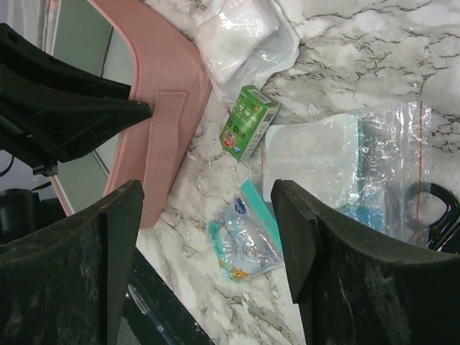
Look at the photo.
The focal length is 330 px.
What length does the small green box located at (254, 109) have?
Approx. 0.059 metres
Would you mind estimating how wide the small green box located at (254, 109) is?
Approx. 0.033 metres
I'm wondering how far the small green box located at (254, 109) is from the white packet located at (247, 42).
Approx. 0.055 metres
